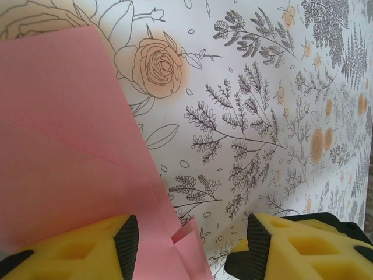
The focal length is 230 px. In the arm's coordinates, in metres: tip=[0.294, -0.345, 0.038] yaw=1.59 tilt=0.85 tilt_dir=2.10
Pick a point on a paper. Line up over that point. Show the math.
Paper: pixel (70, 146)
Spot straight below the gripper: (164, 211)
Error right in the image ≈ -0.040 m
Error up in the image ≈ 0.034 m
Image right, in the arm's axes = (cos(yaw), sin(yaw)) = (cos(1.59), sin(1.59)) = (-0.019, 1.000)
Image up, in the arm's axes = (-sin(yaw), cos(yaw)) = (-1.000, -0.019)
Move = error right × image right + error up × image up = -0.040 × (-0.019, 1.000) + 0.034 × (-1.000, -0.019) = (-0.033, -0.041) m
Goal = tip + move = (0.294, -0.345) + (-0.033, -0.041) = (0.261, -0.386) m
Length of the move = √((-0.033)² + (-0.041)²) = 0.053 m
Lined up to begin with (within 0.02 m)? 0.053 ≥ 0.02, so no
